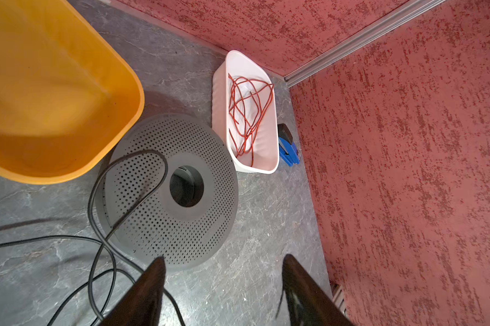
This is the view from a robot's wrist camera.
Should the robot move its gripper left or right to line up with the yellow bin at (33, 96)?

left

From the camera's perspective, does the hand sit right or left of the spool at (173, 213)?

right

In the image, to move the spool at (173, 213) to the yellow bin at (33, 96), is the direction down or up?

up

